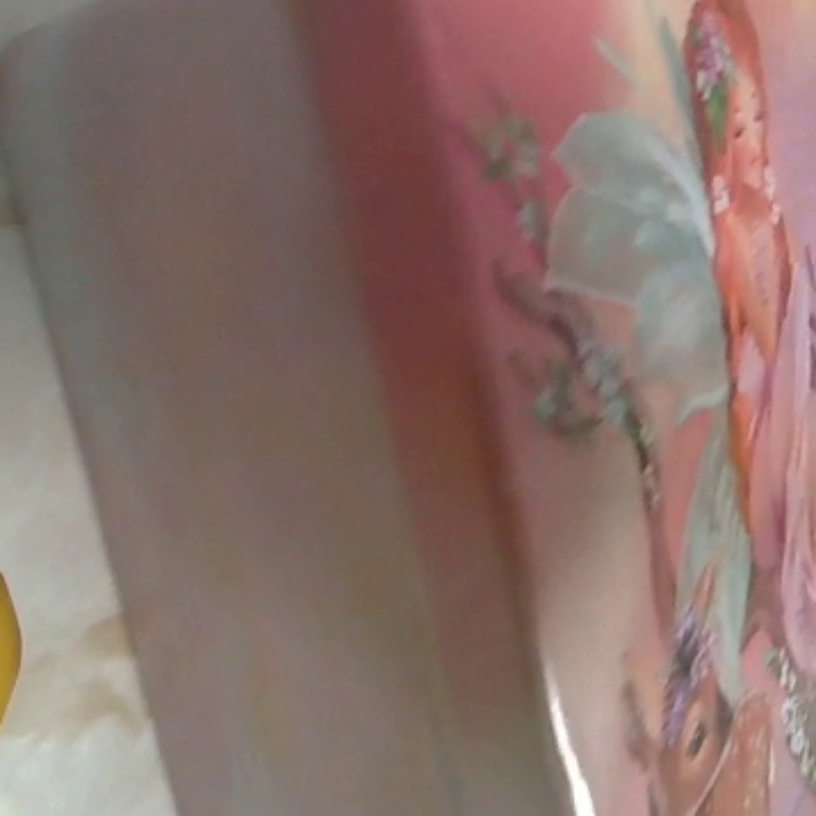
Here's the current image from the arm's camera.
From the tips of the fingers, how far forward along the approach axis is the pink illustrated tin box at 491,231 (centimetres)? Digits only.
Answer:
1.2
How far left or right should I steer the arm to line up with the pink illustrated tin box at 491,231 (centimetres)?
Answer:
0.3 right
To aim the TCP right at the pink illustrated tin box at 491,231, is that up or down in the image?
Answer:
up
